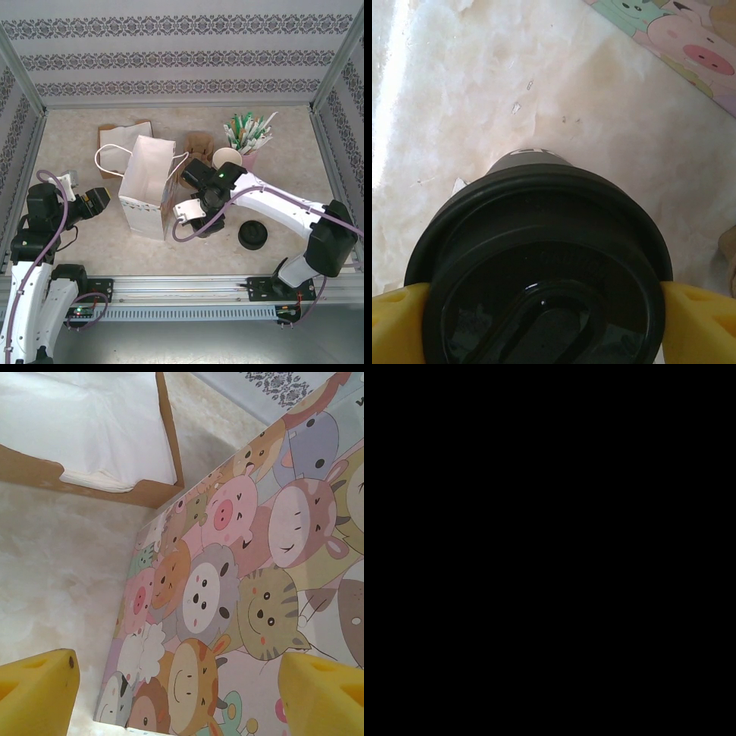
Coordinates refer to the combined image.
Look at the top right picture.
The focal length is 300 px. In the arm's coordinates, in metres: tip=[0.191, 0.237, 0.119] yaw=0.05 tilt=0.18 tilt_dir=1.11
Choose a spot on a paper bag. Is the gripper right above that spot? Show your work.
Paper bag: at (711, 53)
Spot straight below the gripper: (546, 297)
Gap right in the image ≈ 0.085 m
Gap up in the image ≈ 0.079 m
Image right, in the arm's axes = (cos(yaw), sin(yaw)) = (cos(0.05), sin(0.05)) = (0.999, 0.050)
Image up, in the arm's axes = (-sin(yaw), cos(yaw)) = (-0.050, 0.999)
Move = gap right * image right + gap up * image up = 0.085 * (0.999, 0.050) + 0.079 * (-0.050, 0.999) = (0.081, 0.083) m
Goal = tip + move = (0.191, 0.237) + (0.081, 0.083) = (0.272, 0.320) m
Distance to move = sqrt(0.081^2 + 0.083^2) = 0.116 m
Lined up (within 0.02 m)? 0.116 >= 0.02, so no
